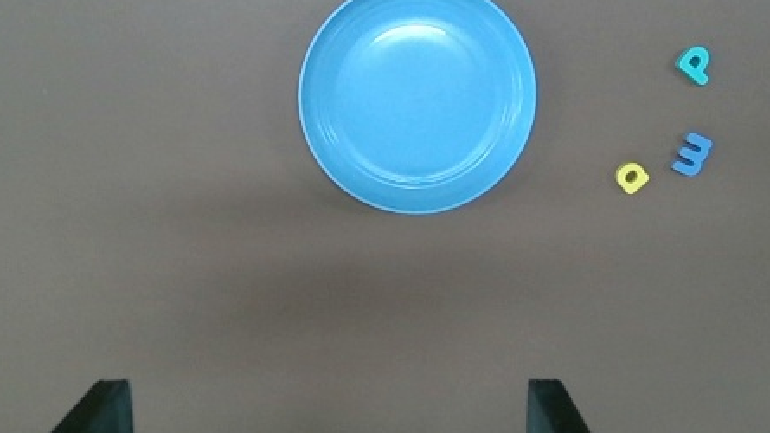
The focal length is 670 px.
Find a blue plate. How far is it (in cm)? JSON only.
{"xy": [416, 80], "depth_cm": 57.1}
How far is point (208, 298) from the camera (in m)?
0.606
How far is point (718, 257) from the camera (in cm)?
61.3
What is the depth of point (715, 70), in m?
0.585
